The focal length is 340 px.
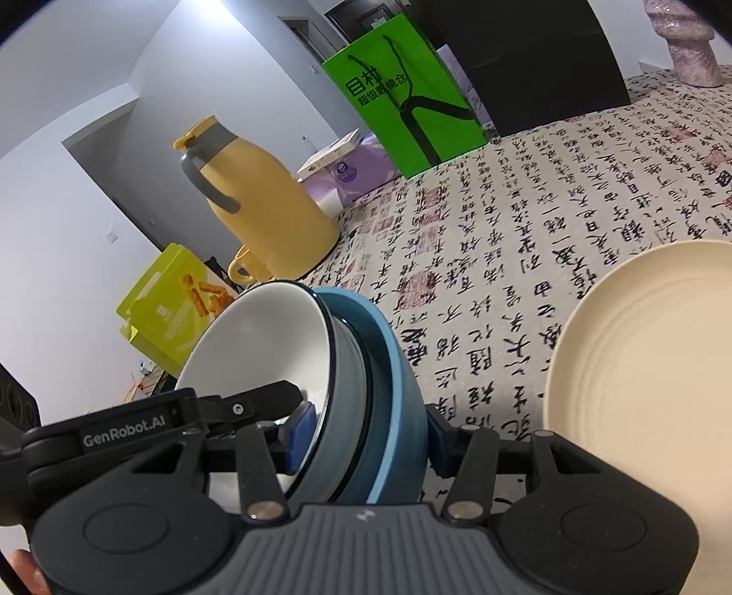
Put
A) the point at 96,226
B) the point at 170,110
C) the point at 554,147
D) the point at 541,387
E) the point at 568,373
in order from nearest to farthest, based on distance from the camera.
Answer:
1. the point at 568,373
2. the point at 541,387
3. the point at 554,147
4. the point at 96,226
5. the point at 170,110

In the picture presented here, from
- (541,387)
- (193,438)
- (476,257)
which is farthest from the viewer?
(476,257)

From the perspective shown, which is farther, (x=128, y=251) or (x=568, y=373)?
(x=128, y=251)

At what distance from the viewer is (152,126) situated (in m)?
2.541

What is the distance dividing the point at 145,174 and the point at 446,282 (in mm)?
4115

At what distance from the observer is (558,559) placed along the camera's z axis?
39 mm

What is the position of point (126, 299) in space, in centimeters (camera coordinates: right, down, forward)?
(-37.8, -4.9, 43.6)

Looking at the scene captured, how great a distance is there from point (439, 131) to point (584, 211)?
34.6 centimetres

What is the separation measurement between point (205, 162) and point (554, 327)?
1.680ft

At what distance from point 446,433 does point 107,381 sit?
262.3 cm

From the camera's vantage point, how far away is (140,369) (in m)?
2.106

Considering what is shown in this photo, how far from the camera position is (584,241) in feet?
0.824

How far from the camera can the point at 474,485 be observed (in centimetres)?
6.5

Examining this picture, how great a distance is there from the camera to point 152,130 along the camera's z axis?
257.5 cm

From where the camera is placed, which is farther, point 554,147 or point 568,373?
point 554,147

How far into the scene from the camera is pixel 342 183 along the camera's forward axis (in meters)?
0.659

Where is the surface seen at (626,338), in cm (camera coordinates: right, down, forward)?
(15.8, 0.5, 16.3)

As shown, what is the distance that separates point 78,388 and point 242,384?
2.493m

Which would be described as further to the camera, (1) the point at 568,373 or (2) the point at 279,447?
(1) the point at 568,373

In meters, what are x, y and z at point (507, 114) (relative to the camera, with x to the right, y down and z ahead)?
(0.235, -0.363, 0.451)

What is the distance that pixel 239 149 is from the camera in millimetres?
459

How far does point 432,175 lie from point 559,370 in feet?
1.569

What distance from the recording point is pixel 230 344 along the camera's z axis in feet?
0.544
